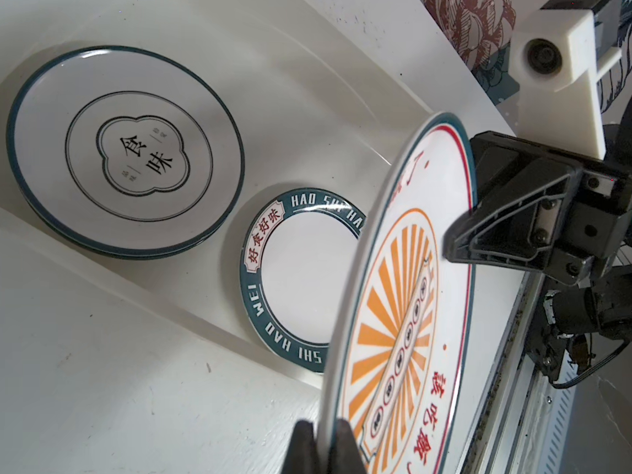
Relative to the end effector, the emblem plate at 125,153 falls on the left.
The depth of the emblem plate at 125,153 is 32 cm.
